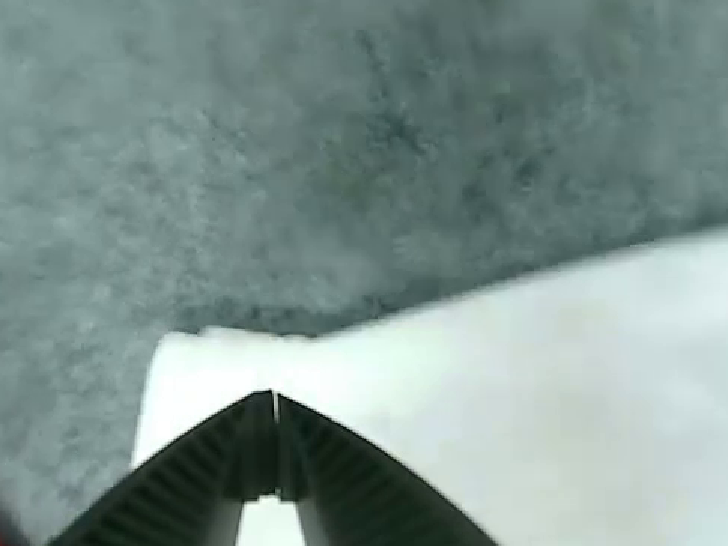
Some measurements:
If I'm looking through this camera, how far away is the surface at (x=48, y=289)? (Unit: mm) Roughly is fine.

183 mm.

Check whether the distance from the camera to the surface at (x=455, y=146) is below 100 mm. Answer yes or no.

No.

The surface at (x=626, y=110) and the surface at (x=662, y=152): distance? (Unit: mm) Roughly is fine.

14 mm.

